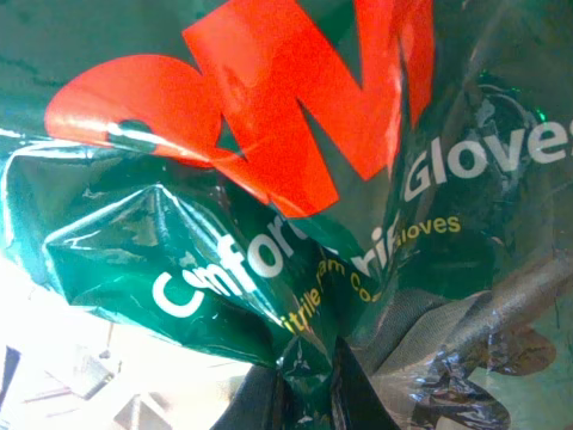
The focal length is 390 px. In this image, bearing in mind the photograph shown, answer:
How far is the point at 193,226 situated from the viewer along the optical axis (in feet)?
0.220

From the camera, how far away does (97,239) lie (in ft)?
0.234

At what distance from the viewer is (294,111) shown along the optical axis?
0.066m

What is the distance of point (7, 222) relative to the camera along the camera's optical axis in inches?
2.83

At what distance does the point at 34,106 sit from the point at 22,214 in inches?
0.77

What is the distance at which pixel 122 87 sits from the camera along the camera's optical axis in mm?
64

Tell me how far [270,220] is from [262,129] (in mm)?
17

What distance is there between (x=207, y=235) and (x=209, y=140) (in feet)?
0.053

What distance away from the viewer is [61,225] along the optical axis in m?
0.071

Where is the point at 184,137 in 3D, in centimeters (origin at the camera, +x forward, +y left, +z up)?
(6.4, 1.7, 1.3)

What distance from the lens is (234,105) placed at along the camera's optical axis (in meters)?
0.064

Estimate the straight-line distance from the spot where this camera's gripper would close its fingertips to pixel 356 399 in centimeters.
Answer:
3.3

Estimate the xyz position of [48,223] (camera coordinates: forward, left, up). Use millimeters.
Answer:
(71, 43, -2)

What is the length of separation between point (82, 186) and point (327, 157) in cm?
4.4

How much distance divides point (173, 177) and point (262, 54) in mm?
26

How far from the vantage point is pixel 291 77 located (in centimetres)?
6.4

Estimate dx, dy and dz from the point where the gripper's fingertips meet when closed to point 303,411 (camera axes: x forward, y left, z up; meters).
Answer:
(-0.022, 0.002, -0.003)

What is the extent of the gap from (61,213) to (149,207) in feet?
0.054

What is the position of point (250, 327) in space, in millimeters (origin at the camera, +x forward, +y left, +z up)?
(74, 7, -21)

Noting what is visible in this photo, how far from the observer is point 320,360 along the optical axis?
0.071 meters
